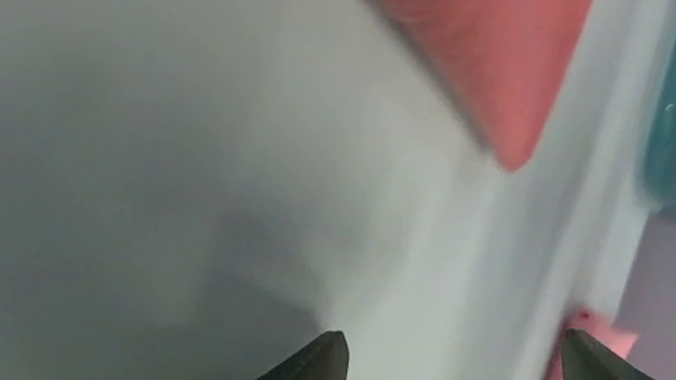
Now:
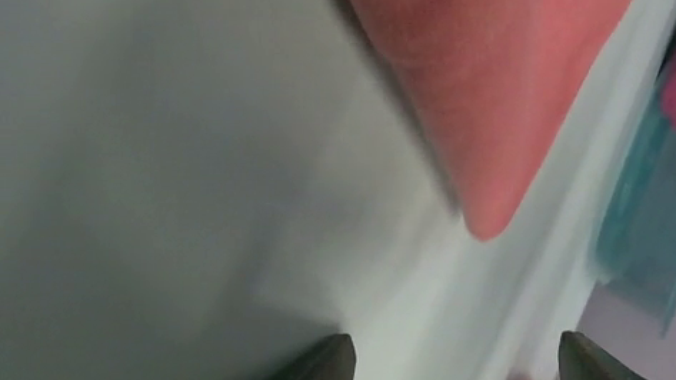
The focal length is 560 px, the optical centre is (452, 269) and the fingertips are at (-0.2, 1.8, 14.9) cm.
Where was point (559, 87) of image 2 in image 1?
[564, 19]
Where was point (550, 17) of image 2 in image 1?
out of view
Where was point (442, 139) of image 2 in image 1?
[457, 83]
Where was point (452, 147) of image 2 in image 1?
[467, 90]
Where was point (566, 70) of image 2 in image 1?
[568, 2]
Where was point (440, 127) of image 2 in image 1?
[453, 73]
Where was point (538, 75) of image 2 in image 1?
[535, 11]
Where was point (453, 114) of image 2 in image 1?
[461, 59]
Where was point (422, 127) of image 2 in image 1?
[439, 76]
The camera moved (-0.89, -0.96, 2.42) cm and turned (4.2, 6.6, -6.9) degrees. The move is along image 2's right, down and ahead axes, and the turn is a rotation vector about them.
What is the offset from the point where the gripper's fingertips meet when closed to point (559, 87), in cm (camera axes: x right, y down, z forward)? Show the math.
Match in image 1: (564, 19)
Lens distortion: small
Without the rotation = (564, 19) rotated by (-4.2, -6.6, 6.9) degrees = (521, 81)
Parallax in x = 521 − 559 = -38 px
Pixels from centre = 521 − 452 = 69 px
Depth = (focal length × move right − pixels from centre × move ahead) / parallax = (560 × (-0.89) − 69 × 2.42) / (-38) = (-498.4 − 166.98) / (-38) = -665.38 / (-38) = 17.5 cm
Right of the camera = (x − centre x) × depth / focal length = (559 − 452) × 17.5 / 560 = 3.3 cm
Down from the camera = (y − centre y) × depth / focal length = (87 − 269) × 17.5 / 560 = -5.7 cm
From the fingertips = (right, down, depth) − fingertips = (3.3, -5.7, 17.5) − (-0.2, 1.8, 14.9) = (3.5, -7.5, 2.6) cm
Is that point where the fingertips would close? no
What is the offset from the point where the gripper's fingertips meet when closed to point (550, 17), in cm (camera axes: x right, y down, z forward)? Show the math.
Match in image 1: out of view, so can't triangulate
Estimated depth ≈ 15.1 cm
Right of the camera = (x − centre x) × depth / focal length = (550 − 452) × 15.1 / 560 = 2.6 cm
Down from the camera = (y − centre y) × depth / focal length = (17 − 269) × 15.1 / 560 = -6.8 cm
From the fingertips = (right, down, depth) − fingertips = (2.6, -6.8, 15.1) − (-0.2, 1.8, 14.9) = (2.8, -8.6, 0.2) cm
Is that point where the fingertips would close? no
